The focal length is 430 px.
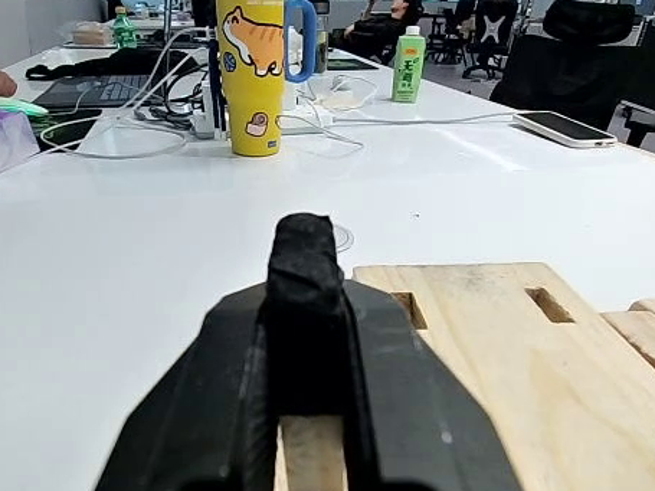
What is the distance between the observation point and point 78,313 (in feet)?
0.858

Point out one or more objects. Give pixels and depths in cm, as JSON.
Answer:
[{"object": "green bottle", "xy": [408, 62], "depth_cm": 86.8}]

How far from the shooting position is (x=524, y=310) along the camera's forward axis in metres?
0.236

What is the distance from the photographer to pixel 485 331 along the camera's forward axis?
0.221m

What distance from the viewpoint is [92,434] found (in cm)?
18.6

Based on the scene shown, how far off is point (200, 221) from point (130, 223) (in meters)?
0.060

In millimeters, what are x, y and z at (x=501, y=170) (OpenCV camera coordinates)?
(191, -82, 496)

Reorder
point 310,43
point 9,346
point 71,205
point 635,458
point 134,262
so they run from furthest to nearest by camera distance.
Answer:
point 310,43 → point 71,205 → point 134,262 → point 9,346 → point 635,458

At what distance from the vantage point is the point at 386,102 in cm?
79.9

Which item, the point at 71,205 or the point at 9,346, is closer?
the point at 9,346

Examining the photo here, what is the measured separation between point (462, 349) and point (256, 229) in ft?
0.681

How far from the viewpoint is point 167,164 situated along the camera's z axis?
0.504 m

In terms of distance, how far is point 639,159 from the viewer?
53.3 centimetres

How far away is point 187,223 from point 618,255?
0.337 m

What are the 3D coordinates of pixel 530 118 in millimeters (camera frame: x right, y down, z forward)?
(303, -189, 685)

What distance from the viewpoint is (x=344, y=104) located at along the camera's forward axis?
2.520 feet

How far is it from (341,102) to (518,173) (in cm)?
37.9
